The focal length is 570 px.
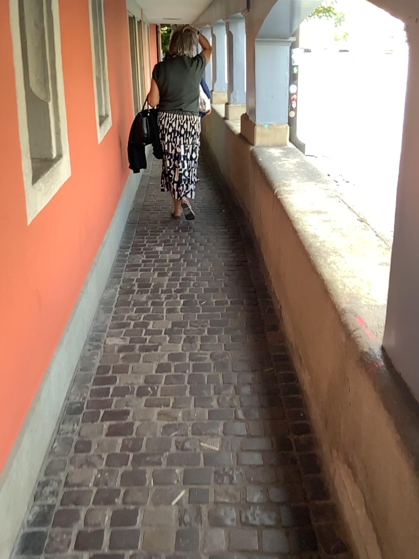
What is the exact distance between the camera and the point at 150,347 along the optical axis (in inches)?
118

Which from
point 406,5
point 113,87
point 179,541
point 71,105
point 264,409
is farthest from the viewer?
point 113,87

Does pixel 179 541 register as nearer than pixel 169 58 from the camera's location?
Yes

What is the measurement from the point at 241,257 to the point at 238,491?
7.86 feet

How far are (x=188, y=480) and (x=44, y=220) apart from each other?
3.77 ft

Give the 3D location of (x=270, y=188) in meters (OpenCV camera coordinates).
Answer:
(0.41, -0.62, 3.80)

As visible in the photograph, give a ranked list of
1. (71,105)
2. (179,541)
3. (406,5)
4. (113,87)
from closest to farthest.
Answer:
1. (406,5)
2. (179,541)
3. (71,105)
4. (113,87)

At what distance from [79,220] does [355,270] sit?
5.08 ft

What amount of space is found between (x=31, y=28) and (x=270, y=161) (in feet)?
8.16

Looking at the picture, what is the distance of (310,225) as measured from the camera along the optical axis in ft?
8.91

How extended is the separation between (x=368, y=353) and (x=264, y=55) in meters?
3.75

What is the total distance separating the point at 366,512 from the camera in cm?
162

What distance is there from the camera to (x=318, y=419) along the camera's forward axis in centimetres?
229

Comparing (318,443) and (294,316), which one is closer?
(318,443)

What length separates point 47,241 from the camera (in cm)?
233

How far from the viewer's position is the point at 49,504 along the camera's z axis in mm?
1964

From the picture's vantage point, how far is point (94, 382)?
2682mm

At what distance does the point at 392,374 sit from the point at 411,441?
0.93 ft

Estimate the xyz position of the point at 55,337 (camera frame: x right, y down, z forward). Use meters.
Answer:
(-0.66, 0.25, 2.46)

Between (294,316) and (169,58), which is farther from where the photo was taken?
(169,58)

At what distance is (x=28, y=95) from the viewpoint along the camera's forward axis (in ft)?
6.62

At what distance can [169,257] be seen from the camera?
4.24 meters

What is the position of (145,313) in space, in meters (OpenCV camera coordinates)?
(-0.38, 0.20, 3.39)
